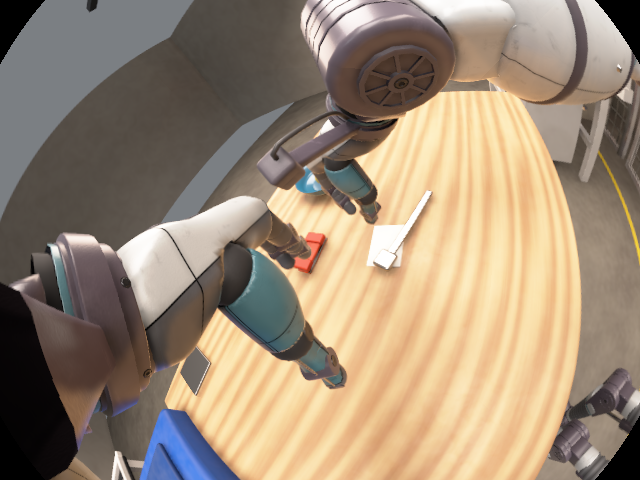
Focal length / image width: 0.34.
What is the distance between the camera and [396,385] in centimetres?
28.1

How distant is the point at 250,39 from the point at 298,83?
1634 millimetres

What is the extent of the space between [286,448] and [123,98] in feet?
22.18

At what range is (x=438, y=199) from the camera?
0.44m

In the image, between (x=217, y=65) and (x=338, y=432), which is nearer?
(x=338, y=432)

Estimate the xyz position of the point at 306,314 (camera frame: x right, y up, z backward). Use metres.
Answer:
(-0.028, -0.154, -0.438)

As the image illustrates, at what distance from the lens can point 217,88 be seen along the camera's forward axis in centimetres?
492.1

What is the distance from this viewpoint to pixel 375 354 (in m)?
0.33

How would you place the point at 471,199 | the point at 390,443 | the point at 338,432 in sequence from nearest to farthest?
the point at 390,443 → the point at 338,432 → the point at 471,199

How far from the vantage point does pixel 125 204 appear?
3.78 m

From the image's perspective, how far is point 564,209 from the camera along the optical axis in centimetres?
25.3

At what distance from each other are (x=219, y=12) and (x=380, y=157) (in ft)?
19.15

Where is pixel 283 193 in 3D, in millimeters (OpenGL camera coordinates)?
(-127, 162, -749)

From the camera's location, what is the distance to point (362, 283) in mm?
419

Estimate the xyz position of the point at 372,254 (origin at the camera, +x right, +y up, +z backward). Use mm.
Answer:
(108, -30, -442)

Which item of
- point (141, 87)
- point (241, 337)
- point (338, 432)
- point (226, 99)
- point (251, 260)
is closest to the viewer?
point (251, 260)

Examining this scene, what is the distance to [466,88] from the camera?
1895mm

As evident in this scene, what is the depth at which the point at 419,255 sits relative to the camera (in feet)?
1.29

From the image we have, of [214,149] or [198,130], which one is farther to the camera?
[214,149]

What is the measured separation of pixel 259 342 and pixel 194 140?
6600mm

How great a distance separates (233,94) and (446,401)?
702.0 cm

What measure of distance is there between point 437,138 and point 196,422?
1058mm

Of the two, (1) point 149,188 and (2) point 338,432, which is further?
(1) point 149,188
